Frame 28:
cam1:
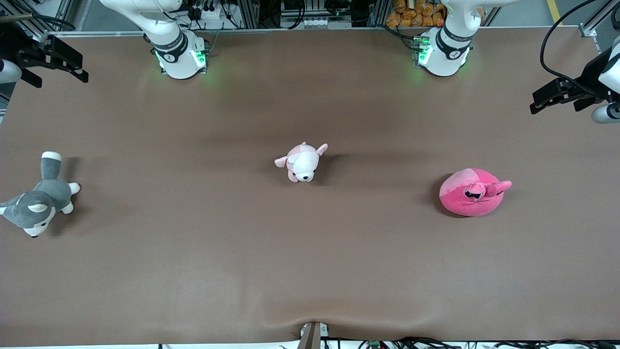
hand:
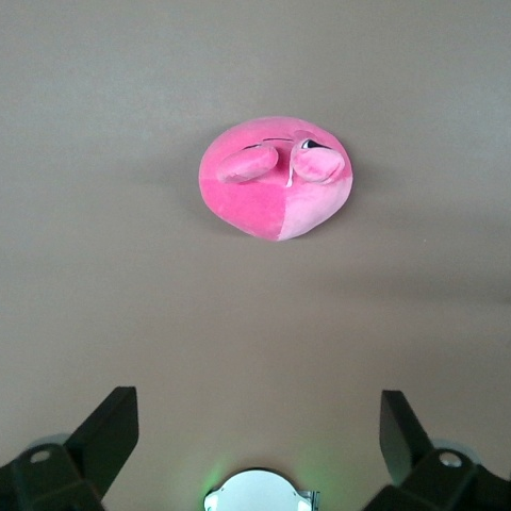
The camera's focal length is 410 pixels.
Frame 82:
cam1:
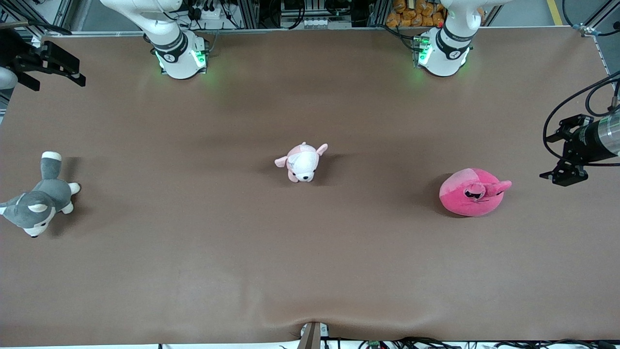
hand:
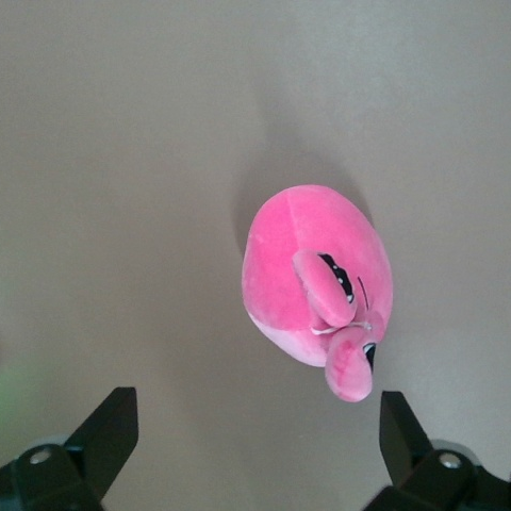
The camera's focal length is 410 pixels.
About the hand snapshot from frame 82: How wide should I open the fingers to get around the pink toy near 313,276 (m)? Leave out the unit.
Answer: 0.161
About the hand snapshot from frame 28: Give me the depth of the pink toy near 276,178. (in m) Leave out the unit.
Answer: 0.432
